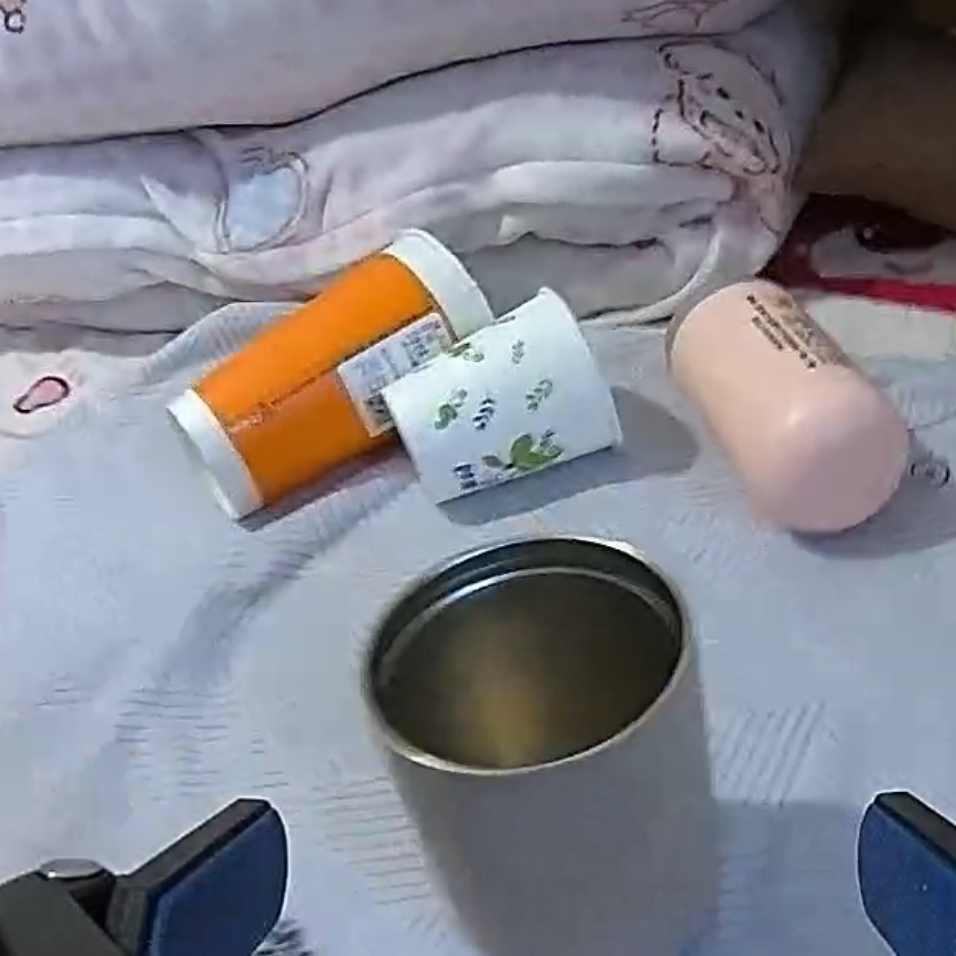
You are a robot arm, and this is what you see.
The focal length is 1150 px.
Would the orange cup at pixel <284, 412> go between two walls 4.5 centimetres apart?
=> no
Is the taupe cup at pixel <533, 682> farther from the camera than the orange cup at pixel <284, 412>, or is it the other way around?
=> the orange cup
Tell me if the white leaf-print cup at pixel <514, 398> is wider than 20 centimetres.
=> no
